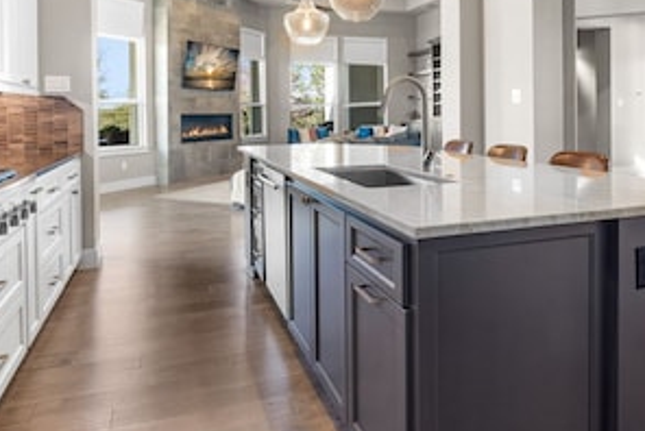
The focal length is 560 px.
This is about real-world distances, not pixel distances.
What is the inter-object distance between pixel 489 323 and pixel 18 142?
137 inches

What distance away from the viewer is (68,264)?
358 centimetres

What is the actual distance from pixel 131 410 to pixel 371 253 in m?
1.27

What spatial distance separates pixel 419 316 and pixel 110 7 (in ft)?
23.2

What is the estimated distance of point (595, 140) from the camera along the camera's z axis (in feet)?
25.1

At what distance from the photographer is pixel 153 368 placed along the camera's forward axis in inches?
103

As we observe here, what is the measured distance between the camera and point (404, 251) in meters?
1.41

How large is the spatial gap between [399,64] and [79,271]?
8.40m

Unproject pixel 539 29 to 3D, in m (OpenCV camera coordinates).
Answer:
(1.79, -1.55, 4.34)

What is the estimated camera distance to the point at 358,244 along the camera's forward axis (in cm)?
170

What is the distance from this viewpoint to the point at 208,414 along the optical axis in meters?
2.25

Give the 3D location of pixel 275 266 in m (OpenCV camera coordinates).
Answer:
(-0.24, 0.24, 2.98)

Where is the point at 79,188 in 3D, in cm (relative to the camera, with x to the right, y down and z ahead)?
(-167, -22, 388)

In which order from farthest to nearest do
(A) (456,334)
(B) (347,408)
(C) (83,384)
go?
(C) (83,384), (B) (347,408), (A) (456,334)

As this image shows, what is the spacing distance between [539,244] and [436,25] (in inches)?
376

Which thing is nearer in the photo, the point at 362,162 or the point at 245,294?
the point at 362,162

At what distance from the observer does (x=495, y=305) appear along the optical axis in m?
1.47

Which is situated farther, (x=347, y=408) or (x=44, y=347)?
(x=44, y=347)

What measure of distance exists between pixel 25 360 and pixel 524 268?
2.28m

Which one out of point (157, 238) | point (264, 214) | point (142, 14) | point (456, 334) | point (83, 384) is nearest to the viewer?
point (456, 334)

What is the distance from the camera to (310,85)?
1058 centimetres

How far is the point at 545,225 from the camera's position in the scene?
145 centimetres

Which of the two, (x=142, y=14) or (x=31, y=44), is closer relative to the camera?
(x=31, y=44)
